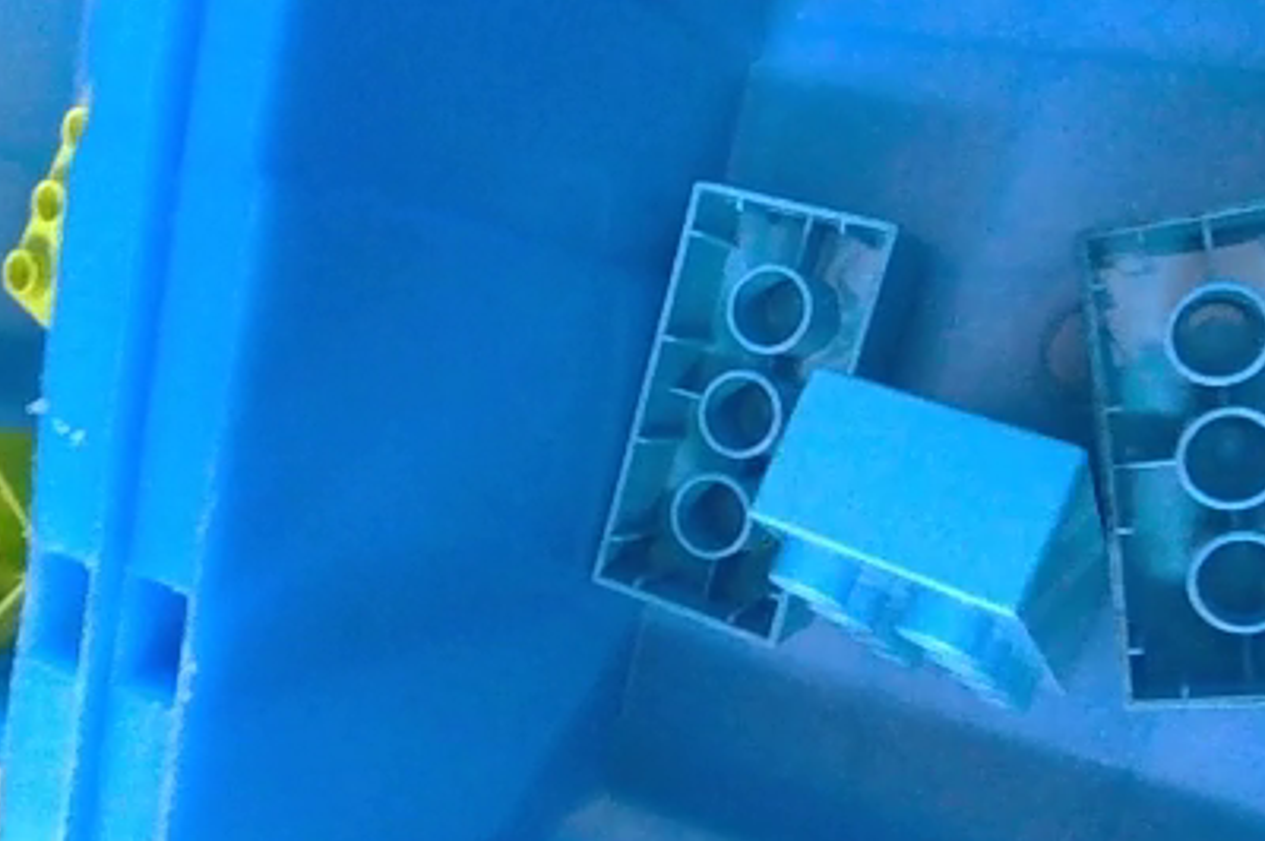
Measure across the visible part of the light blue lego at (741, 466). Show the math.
Real span ≈ 6.2 cm
Edges: (702, 617), (809, 206)
Apparent span = √((809 − 702)² + (617 − 206)²) = 425 px
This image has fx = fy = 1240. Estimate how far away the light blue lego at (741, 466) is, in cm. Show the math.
Depth = focal length × real span ÷ apparent span = 1240 × 6.2 ÷ 425 = 18.1 cm
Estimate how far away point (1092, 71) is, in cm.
17.9
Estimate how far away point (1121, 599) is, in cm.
15.9
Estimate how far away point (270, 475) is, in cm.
12.4
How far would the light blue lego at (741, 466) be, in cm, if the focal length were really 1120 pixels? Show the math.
Depth = focal length × real span ÷ apparent span = 1120 × 6.2 ÷ 425 = 16.3 cm
